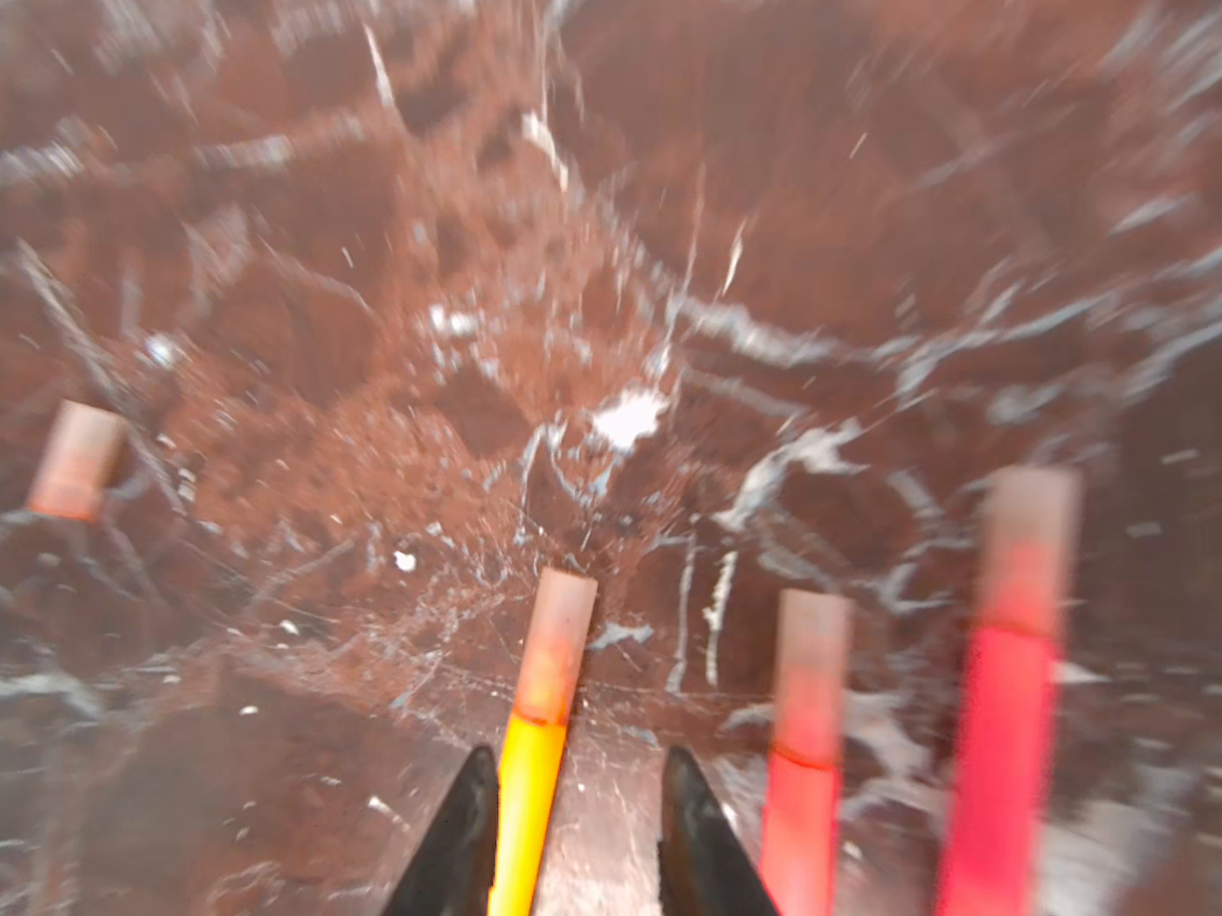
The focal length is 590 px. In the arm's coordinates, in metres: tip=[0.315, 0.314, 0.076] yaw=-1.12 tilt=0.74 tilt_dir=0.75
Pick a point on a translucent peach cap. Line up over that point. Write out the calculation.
Translucent peach cap: at (555, 642)
Spot straight below the gripper: (629, 700)
Error right in the picture ≈ -0.017 m
Error up in the picture ≈ 0.015 m
Picture right, in the arm's axes = (cos(yaw), sin(yaw)) = (cos(-1.12), sin(-1.12)) = (0.436, -0.900)
Picture up, in the arm's axes = (-sin(yaw), cos(yaw)) = (0.900, 0.436)
Move = error right · picture right + error up · picture up = -0.017 · (0.436, -0.900) + 0.015 · (0.900, 0.436) = (0.006, 0.022) m
New position = tip + move = (0.315, 0.314) + (0.006, 0.022) = (0.321, 0.336) m
Length of the move = √(0.006² + 0.022²) = 0.023 m
Lined up before the move (within 0.02 m)? 0.023 ≥ 0.02, so no
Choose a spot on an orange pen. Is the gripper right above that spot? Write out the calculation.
Orange pen: at (532, 754)
Spot straight below the gripper: (629, 700)
Error right in the picture ≈ -0.023 m
Error up in the picture ≈ -0.010 m
Picture right, in the arm's axes = (cos(yaw), sin(yaw)) = (cos(-1.12), sin(-1.12)) = (0.436, -0.900)
Picture up, in the arm's axes = (-sin(yaw), cos(yaw)) = (0.900, 0.436)
Move = error right · picture right + error up · picture up = -0.023 · (0.436, -0.900) + (-0.010) · (0.900, 0.436) = (-0.019, 0.016) m
New position = tip + move = (0.315, 0.314) + (-0.019, 0.016) = (0.296, 0.330) m
Length of the move = √((-0.019)² + 0.016²) = 0.025 m
Lined up (within 0.02 m)? 0.025 ≥ 0.02, so no
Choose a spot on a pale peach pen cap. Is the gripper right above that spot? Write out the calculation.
Pale peach pen cap: at (89, 430)
Spot straight below the gripper: (629, 700)
Error right in the picture ≈ -0.184 m
Error up in the picture ≈ 0.078 m
Picture right, in the arm's axes = (cos(yaw), sin(yaw)) = (cos(-1.12), sin(-1.12)) = (0.436, -0.900)
Picture up, in the arm's axes = (-sin(yaw), cos(yaw)) = (0.900, 0.436)
Move = error right · picture right + error up · picture up = -0.184 · (0.436, -0.900) + 0.078 · (0.900, 0.436) = (-0.010, 0.200) m
New position = tip + move = (0.315, 0.314) + (-0.010, 0.200) = (0.305, 0.514) m
Length of the move = √((-0.010)² + 0.200²) = 0.200 m
Lined up (within 0.02 m)? 0.200 ≥ 0.02, so no
